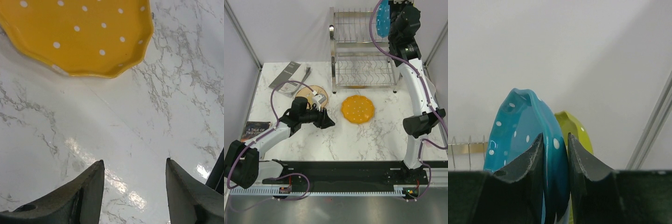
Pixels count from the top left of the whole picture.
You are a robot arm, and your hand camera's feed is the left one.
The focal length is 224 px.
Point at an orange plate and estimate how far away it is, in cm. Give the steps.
Location: (71, 34)
Edge pixels: (9, 39), (150, 39)
Size in the image = 150 - 9 = 141 px
True size ≈ 16.4 cm
Depth = focal length × true size / size in the image = 224 × 16.4 / 141 = 26.1 cm
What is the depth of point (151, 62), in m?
0.320
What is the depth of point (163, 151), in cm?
30.8
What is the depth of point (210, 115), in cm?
36.6
